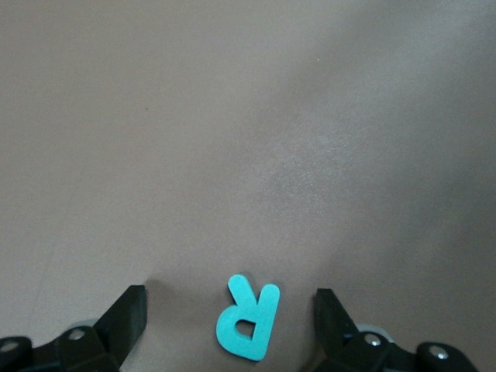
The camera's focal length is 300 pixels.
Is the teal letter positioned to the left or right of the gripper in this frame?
right
